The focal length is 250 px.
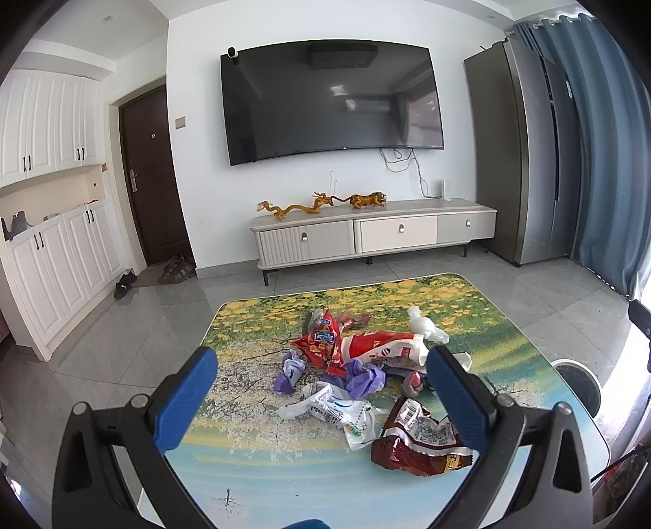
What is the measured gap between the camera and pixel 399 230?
1566 millimetres

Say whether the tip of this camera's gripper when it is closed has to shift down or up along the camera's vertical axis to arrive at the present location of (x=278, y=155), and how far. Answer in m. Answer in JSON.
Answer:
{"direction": "up", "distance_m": 0.821}

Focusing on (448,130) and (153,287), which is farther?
(153,287)

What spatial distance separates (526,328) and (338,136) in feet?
5.251

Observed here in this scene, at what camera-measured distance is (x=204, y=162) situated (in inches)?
60.02

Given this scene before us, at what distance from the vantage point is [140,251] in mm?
2266

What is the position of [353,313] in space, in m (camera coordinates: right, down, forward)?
(0.062, 0.076, 0.479)

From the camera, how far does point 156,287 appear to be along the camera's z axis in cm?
184.4

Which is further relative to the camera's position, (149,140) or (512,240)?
(149,140)

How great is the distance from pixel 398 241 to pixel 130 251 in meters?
2.631

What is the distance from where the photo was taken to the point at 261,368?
367 mm

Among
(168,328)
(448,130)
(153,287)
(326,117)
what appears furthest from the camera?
(153,287)

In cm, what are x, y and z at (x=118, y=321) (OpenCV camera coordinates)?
(-151.7, 34.9, 138.0)

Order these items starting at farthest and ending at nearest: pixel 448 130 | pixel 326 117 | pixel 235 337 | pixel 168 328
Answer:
pixel 448 130 > pixel 326 117 > pixel 168 328 > pixel 235 337

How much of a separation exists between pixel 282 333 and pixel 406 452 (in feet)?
0.991

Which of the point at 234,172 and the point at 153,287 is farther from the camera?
the point at 153,287

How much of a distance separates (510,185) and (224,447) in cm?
204.5

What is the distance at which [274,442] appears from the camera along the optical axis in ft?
0.808

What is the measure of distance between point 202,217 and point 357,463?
1.855m

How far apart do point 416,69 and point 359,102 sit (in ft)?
1.865

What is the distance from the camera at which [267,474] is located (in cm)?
20.5

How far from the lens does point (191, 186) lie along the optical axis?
1585 mm

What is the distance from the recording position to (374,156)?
1.626 metres

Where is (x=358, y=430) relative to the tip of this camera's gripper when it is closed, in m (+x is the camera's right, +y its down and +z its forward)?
(0.040, 0.136, 0.103)

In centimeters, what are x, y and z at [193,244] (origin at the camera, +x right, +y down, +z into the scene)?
(-100.8, -23.6, 177.3)

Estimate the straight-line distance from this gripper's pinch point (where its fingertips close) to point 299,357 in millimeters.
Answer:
237

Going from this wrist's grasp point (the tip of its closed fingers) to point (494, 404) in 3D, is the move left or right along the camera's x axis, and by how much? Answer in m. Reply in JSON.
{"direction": "right", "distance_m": 0.055}
